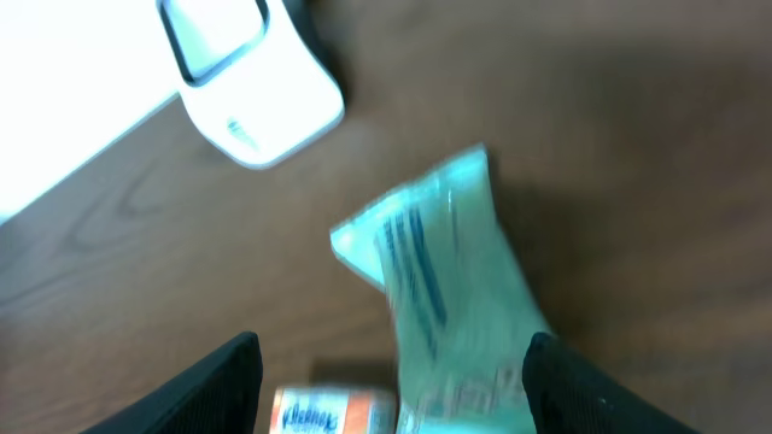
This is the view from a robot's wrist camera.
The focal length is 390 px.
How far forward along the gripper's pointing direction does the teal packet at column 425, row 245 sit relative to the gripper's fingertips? 70 mm
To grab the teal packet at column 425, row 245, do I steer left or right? Right
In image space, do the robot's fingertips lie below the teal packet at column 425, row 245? Yes
